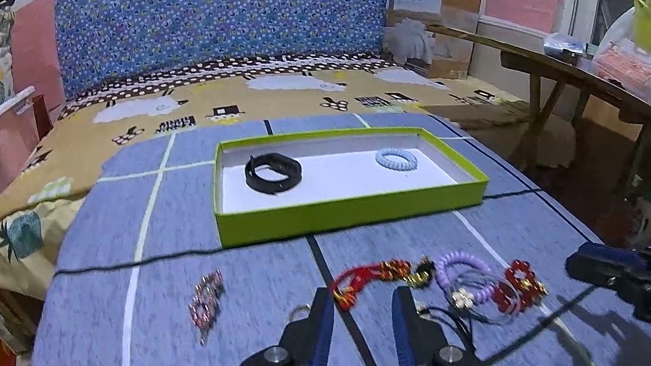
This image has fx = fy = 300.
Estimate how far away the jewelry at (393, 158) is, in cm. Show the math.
Physical span ≈ 5.4 cm
Edge pixels: (375, 155), (417, 163)
Span in pixels = √((417 - 375)² + (163 - 155)²) = 43 px
Depth = focal length × physical span / span in pixels = 300 × 5.4 / 43 = 37.7 cm
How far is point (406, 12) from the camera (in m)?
1.231
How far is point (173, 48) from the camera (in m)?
1.005
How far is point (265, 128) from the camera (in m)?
0.440
